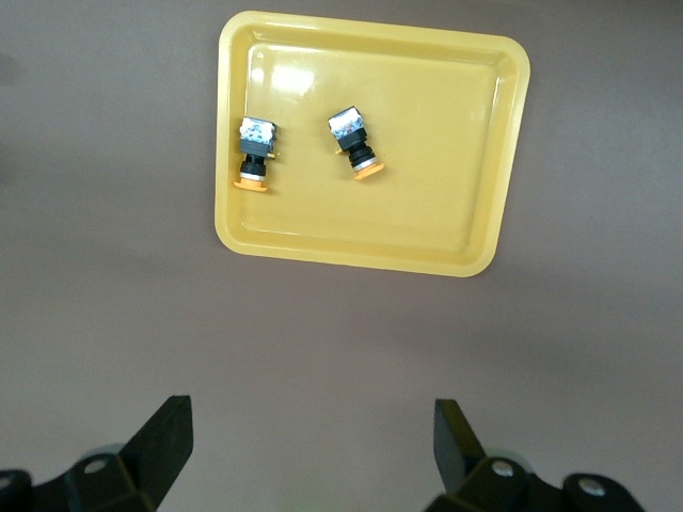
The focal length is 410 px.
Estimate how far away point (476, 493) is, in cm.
9.5
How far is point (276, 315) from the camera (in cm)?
54.6
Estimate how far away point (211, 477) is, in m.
0.61
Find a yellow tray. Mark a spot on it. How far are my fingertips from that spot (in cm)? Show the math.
Where the fingertips would meet: at (317, 407), depth ~ 16.4 cm
Yellow tray: at (438, 95), depth ~ 47.0 cm
Forward = object depth - fingertip depth = 47.0 - 16.4 = 30.6 cm
Right of the fingertips ~ 11.8 cm
Down from the fingertips ~ -24.5 cm
Straight-line distance = sqrt(forward**2 + right**2 + down**2) = sqrt(30.6**2 + 11.8**2 + (-24.5)**2) = 40.9 cm
